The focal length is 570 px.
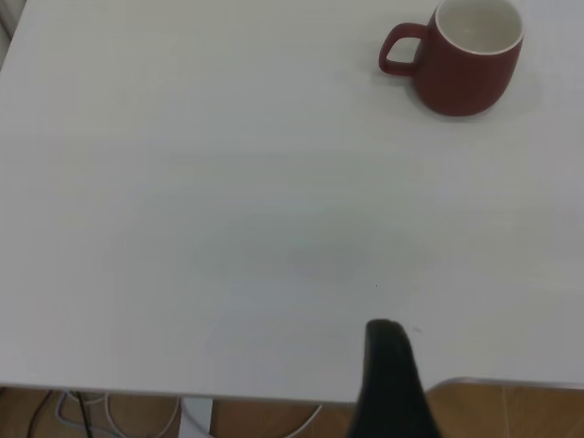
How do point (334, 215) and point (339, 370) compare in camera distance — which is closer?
point (339, 370)

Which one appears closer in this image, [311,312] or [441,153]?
[311,312]

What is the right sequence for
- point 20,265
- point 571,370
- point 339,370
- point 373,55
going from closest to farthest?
point 339,370 < point 571,370 < point 20,265 < point 373,55

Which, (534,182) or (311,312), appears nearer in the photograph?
(311,312)

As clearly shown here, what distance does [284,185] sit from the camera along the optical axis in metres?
0.516

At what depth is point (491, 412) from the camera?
3.654 ft

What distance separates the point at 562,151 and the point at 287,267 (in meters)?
0.278

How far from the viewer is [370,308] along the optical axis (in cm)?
46.3

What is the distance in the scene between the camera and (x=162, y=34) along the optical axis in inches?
23.43

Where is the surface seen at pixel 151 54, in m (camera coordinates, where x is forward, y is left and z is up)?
(0.583, 0.140, 0.165)

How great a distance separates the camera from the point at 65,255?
0.483 metres

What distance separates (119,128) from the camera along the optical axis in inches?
21.34

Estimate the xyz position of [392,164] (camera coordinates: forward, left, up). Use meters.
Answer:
(0.527, -0.092, 0.050)

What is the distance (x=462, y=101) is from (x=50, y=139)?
14.89 inches

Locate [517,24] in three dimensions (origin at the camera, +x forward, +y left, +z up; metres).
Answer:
(0.484, -0.187, 0.161)

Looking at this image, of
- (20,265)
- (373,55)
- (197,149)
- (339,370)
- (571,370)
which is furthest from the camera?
(373,55)

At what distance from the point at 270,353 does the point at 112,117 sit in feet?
0.891

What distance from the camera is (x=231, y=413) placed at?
111.4 centimetres

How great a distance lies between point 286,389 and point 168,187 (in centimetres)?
20.5

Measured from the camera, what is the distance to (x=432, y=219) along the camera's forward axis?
0.500 m

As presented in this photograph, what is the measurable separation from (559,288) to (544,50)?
0.260 meters

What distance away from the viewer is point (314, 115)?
55.2 cm

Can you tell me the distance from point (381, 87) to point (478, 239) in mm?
179
